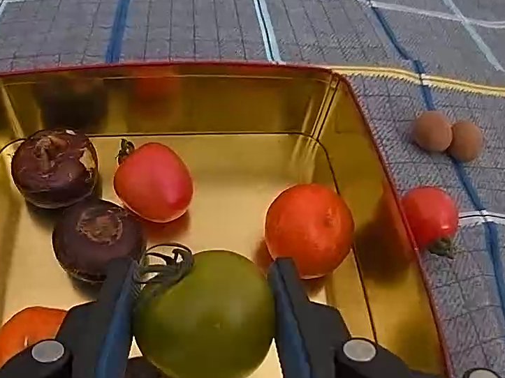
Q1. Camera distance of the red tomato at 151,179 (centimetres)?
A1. Roughly 17.9 centimetres.

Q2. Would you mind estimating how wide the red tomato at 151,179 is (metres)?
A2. The red tomato at 151,179: about 0.034 metres.

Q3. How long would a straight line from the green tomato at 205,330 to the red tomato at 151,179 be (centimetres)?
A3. I get 9.5 centimetres.

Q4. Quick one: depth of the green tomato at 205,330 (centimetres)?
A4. It's 9.2 centimetres away.

